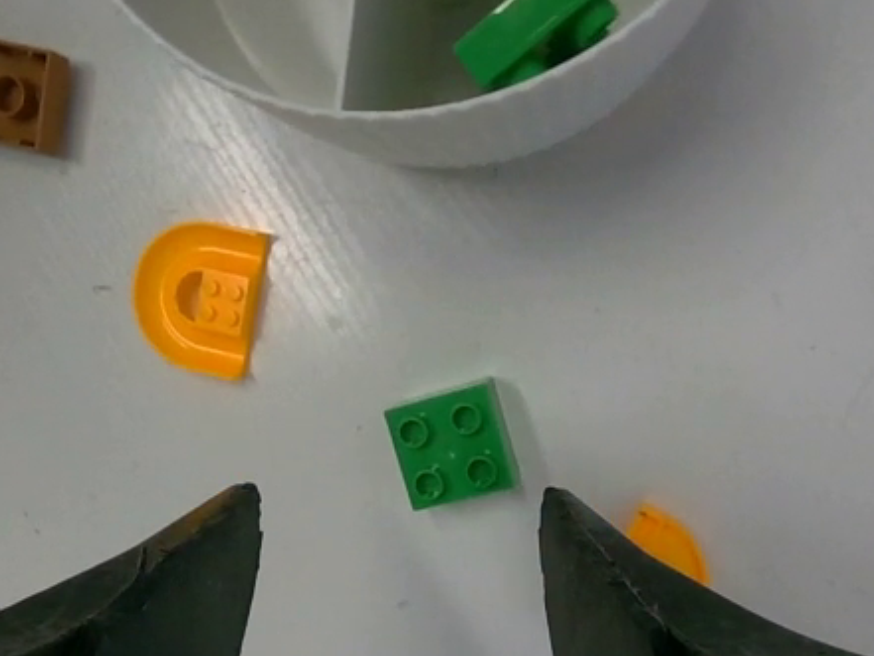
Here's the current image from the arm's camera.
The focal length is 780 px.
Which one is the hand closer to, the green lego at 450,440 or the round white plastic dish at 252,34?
The green lego

